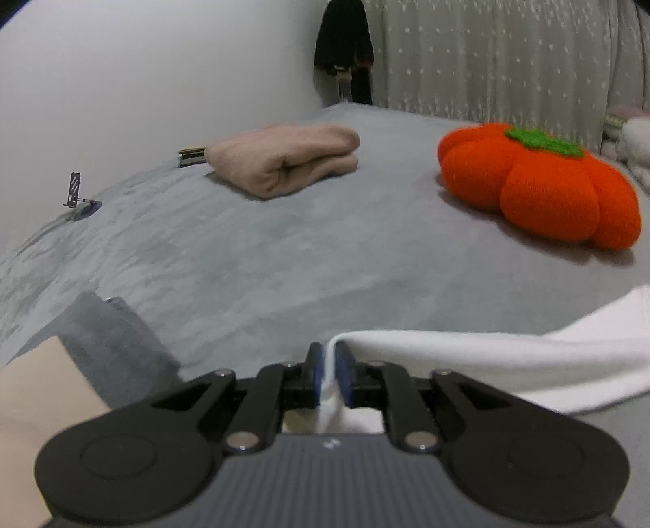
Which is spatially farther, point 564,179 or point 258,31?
point 258,31

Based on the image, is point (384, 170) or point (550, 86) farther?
point (550, 86)

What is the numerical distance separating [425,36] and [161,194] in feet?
7.415

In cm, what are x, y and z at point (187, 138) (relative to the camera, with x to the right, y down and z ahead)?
(-77.3, -75.4, 136.4)

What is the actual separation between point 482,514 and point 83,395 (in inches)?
7.54

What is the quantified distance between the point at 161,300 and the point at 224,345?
108 millimetres

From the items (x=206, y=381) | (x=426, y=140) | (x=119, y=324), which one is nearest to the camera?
(x=206, y=381)

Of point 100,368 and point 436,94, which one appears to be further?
point 436,94

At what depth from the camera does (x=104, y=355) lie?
0.524ft

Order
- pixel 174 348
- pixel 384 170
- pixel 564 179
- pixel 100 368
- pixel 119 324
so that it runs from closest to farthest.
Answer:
pixel 100 368
pixel 119 324
pixel 174 348
pixel 564 179
pixel 384 170

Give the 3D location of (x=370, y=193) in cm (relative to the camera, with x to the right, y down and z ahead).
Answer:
(5.8, -13.0, 44.5)

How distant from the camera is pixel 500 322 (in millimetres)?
225

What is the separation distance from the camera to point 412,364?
176 millimetres

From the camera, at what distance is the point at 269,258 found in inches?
12.70

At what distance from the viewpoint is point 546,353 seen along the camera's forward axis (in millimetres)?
161

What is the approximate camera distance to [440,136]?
0.792 meters

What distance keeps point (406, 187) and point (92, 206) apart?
0.711 m

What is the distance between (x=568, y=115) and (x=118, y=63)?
2746mm

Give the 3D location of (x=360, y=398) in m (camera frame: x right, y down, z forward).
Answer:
(0.010, 0.041, 0.099)

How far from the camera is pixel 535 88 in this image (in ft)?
4.779

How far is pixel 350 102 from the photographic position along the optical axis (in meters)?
2.252

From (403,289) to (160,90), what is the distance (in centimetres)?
156.0

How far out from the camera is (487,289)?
0.259m
